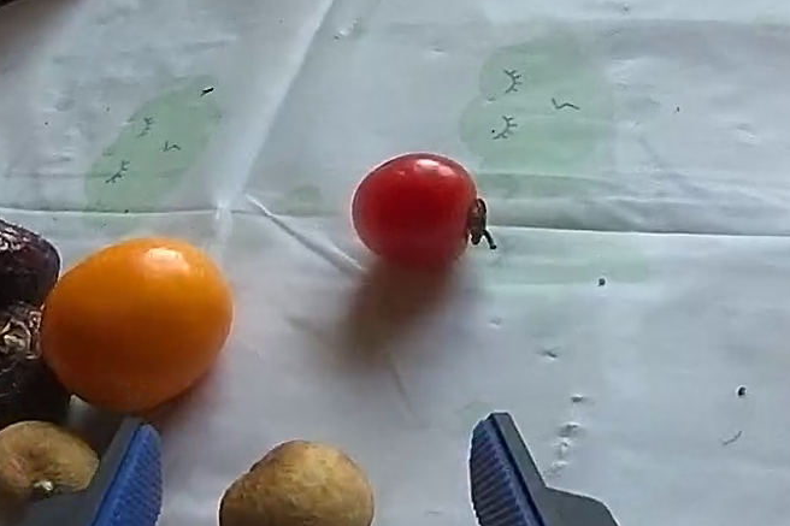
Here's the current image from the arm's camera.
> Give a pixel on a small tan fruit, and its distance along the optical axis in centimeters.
(35,464), 14.2 centimetres
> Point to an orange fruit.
(140,323)
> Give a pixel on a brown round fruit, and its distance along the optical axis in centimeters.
(296,509), 12.4 centimetres
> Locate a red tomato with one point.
(414,211)
